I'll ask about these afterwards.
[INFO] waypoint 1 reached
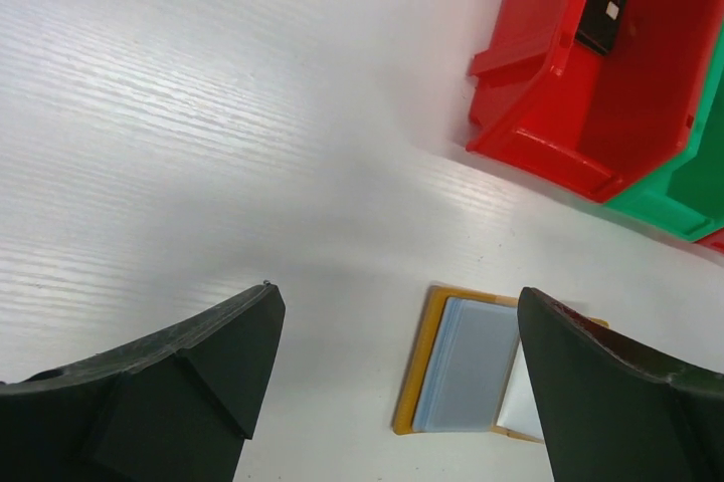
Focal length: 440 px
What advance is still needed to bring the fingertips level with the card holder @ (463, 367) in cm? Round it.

Something like 4 centimeters.

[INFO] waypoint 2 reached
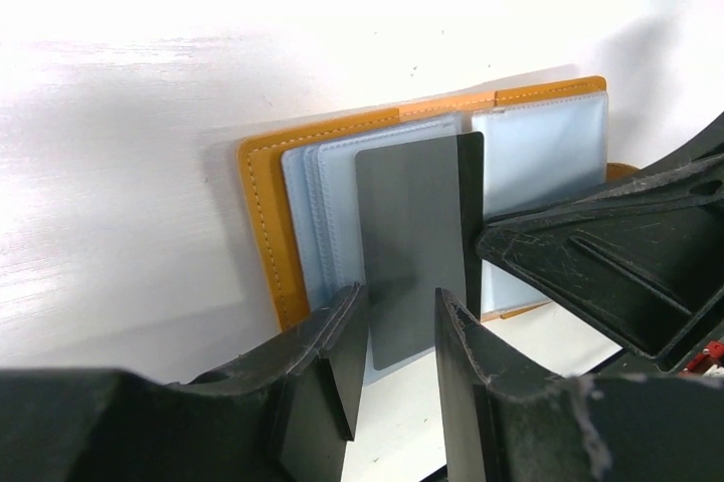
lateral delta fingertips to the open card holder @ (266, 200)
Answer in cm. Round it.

4 centimeters left to line up with the open card holder @ (266, 200).

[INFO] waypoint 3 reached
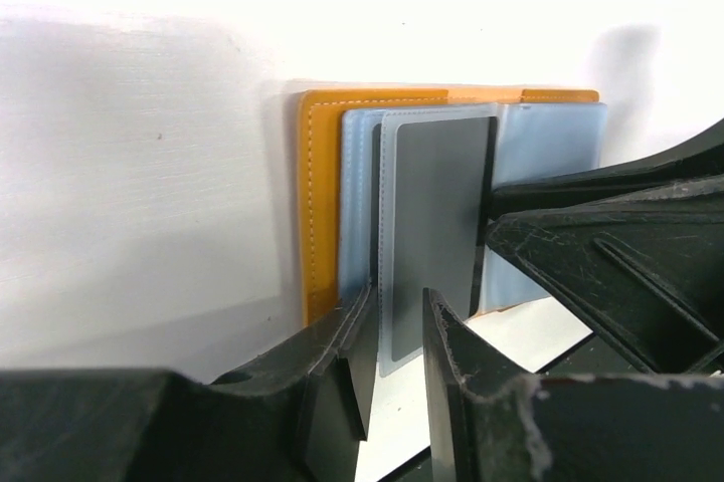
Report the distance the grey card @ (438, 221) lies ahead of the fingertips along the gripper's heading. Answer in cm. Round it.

3 centimeters along the approach axis.

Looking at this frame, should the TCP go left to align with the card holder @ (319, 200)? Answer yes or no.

yes

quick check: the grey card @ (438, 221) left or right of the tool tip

Hmm, right.

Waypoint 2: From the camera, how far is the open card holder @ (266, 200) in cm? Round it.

Looks like 13 centimeters.

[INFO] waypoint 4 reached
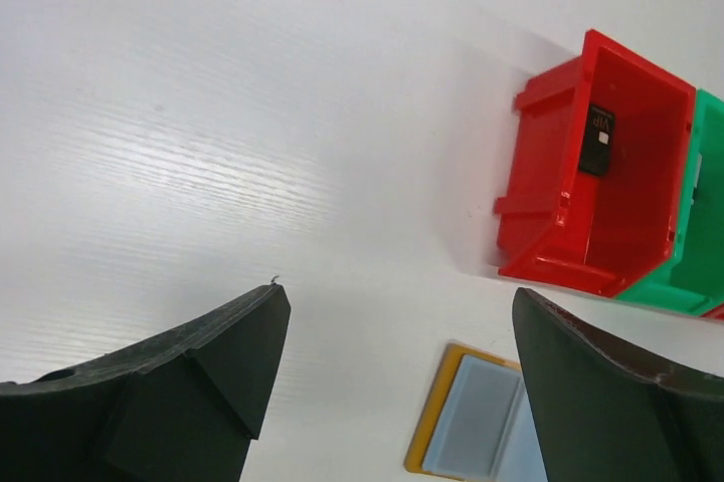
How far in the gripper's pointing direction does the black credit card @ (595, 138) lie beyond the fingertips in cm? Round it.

24 centimeters forward.

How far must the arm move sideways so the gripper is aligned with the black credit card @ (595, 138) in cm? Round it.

It's 17 centimeters right.

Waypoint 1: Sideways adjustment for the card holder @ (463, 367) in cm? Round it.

4 centimeters right to line up with the card holder @ (463, 367).

